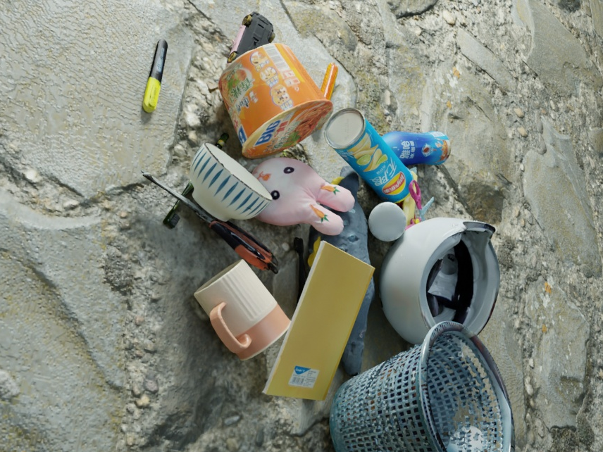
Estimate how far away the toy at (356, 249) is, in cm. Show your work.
Endpoints: (333, 181), (352, 376)
Actual size: about 30.2 cm
Apparent size = sqrt((352 - 333)^2 + (376 - 181)^2) = 196 px
Focal length: about 650 px
Distance = focal length * actual size / apparent size = 650 * 30.2 / 196 = 100.2 cm
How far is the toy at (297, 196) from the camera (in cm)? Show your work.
Endpoints: (255, 177), (354, 197)
Actual size: about 14.7 cm
Apparent size = sqrt((354 - 255)^2 + (197 - 177)^2) = 101 px
Distance = focal length * actual size / apparent size = 650 * 14.7 / 101 = 94.6 cm
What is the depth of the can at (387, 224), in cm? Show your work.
Endpoints: (387, 201), (387, 241)
Actual size: about 6.5 cm
Apparent size = 241 - 201 = 40 px
Distance = focal length * actual size / apparent size = 650 * 6.5 / 40 = 105.6 cm
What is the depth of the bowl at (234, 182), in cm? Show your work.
Endpoints: (196, 151), (264, 209)
Actual size: about 11.8 cm
Apparent size = sqrt((264 - 196)^2 + (209 - 151)^2) = 89 px
Distance = focal length * actual size / apparent size = 650 * 11.8 / 89 = 86.2 cm
